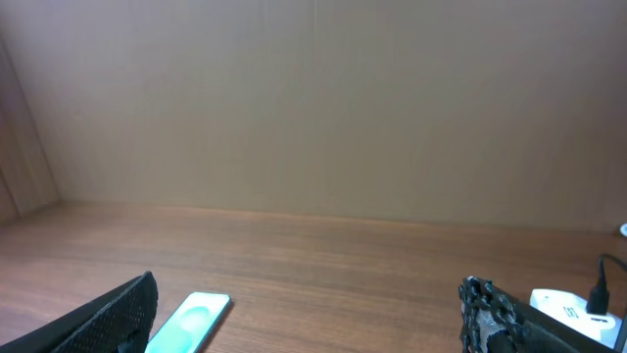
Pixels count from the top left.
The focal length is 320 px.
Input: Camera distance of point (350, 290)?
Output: approximately 45.8 cm
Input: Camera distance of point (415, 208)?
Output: approximately 63.3 cm
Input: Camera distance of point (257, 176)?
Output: approximately 71.5 cm
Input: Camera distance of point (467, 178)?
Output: approximately 58.6 cm
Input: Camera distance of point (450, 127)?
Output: approximately 56.7 cm
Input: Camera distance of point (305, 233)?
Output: approximately 62.2 cm
